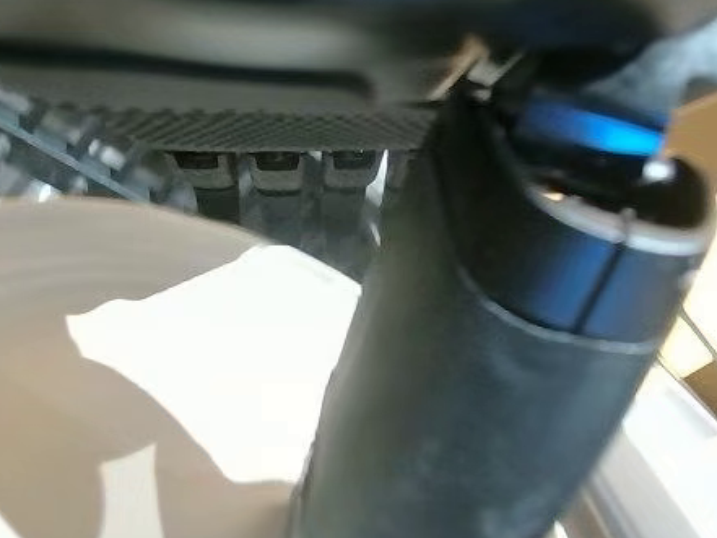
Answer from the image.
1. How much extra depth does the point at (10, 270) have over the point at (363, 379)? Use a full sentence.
The range offset of the point at (10, 270) beyond the point at (363, 379) is 5.3 centimetres.
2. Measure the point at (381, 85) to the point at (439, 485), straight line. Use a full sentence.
Measured in 3D, the distance from the point at (381, 85) to the point at (439, 485) is 5.1 centimetres.
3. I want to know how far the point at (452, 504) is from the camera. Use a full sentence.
Measured from the camera, the point at (452, 504) is 6.5 centimetres away.
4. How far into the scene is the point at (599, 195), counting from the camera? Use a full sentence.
The camera's distance to the point at (599, 195) comes out to 5.2 centimetres.
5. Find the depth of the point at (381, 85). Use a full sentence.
The range from the camera to the point at (381, 85) is 6.2 centimetres.
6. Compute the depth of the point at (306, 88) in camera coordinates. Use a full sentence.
From where the picture was taken, the point at (306, 88) is about 6.2 centimetres away.
